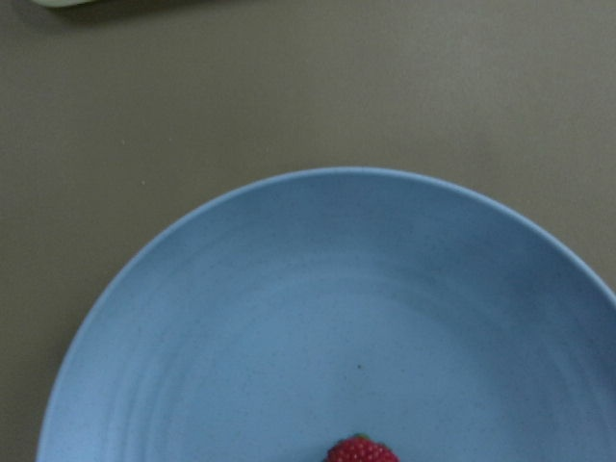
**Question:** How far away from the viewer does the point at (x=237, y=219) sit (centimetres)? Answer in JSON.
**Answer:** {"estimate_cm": 17.5}

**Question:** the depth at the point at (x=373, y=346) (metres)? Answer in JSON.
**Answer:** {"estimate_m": 0.182}

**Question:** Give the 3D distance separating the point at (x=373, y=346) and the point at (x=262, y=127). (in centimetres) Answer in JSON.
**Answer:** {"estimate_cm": 11.1}

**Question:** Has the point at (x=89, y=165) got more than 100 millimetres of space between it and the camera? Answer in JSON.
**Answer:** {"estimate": true}

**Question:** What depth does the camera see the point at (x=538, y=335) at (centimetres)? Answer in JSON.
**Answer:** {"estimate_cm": 16.6}

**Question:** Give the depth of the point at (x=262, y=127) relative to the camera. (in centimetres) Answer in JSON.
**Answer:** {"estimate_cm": 20.9}

